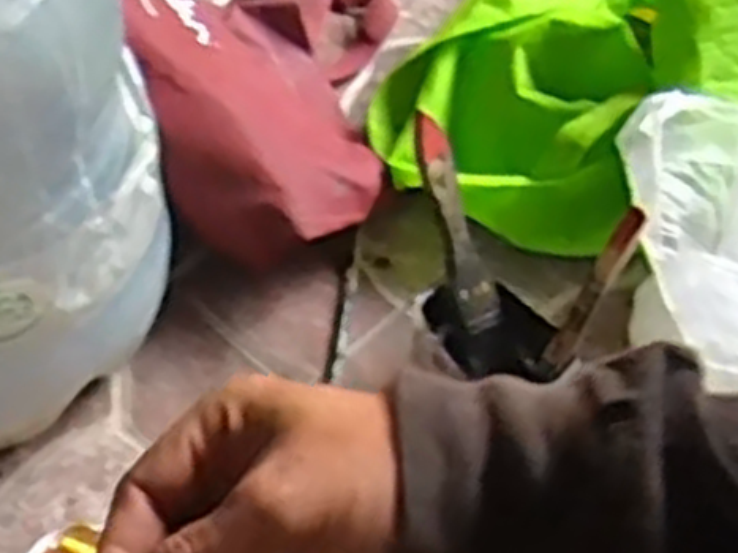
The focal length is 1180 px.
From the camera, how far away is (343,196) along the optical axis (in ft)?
2.404

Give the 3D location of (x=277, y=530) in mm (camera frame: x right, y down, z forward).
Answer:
(-25, 69, 319)

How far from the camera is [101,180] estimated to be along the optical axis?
0.571 m

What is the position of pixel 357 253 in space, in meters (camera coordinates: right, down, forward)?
(-0.008, -0.015, 0.773)

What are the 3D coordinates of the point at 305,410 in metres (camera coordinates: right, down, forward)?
(-0.018, 0.038, 0.337)

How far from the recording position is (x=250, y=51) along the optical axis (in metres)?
0.833

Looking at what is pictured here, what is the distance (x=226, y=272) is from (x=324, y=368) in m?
0.091

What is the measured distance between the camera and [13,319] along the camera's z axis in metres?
0.558

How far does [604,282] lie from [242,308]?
0.823ft

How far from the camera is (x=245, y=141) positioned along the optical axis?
710 mm

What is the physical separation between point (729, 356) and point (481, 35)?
297 mm

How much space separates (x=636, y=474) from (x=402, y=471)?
64mm

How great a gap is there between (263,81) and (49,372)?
0.284 m

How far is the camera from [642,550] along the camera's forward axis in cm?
33.1

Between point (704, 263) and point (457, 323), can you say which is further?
point (457, 323)

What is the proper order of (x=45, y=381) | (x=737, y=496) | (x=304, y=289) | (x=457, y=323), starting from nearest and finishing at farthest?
1. (x=737, y=496)
2. (x=45, y=381)
3. (x=457, y=323)
4. (x=304, y=289)

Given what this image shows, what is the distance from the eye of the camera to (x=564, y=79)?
758 millimetres

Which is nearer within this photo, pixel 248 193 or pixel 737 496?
pixel 737 496

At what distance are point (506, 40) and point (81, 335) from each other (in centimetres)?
35.2

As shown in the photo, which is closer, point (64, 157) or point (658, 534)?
point (658, 534)

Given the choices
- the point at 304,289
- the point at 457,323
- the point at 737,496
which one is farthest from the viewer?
the point at 304,289

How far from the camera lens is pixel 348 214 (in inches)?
28.69

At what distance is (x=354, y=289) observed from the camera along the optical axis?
758mm
